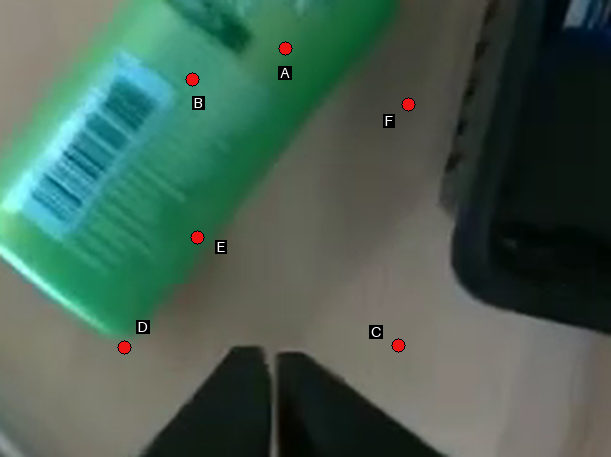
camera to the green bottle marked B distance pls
roughly 131 mm
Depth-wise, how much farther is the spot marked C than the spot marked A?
roughly 30 mm
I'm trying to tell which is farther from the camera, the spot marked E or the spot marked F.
the spot marked F
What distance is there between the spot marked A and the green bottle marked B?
roughly 16 mm
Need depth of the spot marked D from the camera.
roughly 154 mm
